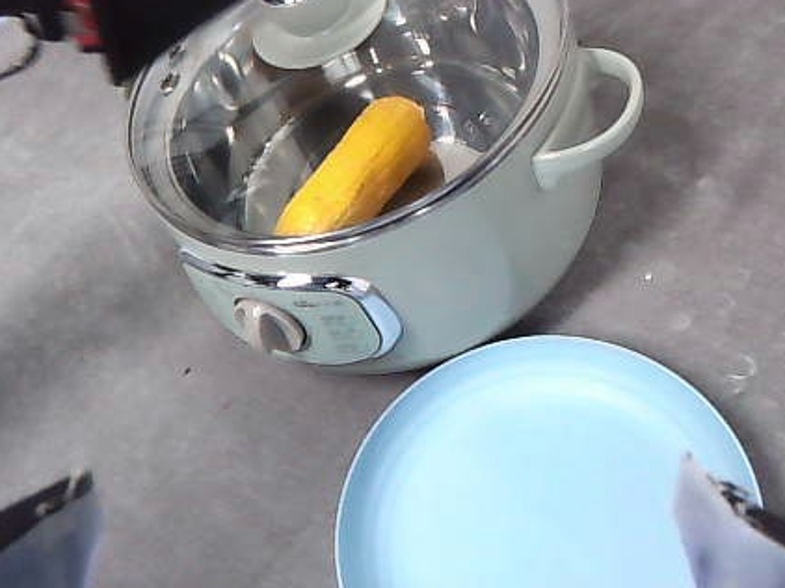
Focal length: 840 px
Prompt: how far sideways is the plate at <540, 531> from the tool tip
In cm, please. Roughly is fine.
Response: Looks like 7 cm to the right.

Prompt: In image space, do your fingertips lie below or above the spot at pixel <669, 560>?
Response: The fingertips appear above the spot at pixel <669, 560> in the image.

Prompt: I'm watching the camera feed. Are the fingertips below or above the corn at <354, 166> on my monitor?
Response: The fingertips appear below the corn at <354, 166> in the picture.

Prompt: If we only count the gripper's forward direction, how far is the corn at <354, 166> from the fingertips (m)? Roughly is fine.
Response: Estimated 0.35 m.

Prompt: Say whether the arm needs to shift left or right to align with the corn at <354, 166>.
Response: Going by the photo, left.

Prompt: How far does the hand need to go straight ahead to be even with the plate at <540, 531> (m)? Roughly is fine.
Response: That'd be 0.23 m.

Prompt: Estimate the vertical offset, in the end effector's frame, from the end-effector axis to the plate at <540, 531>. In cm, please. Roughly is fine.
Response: Shift 17 cm down.

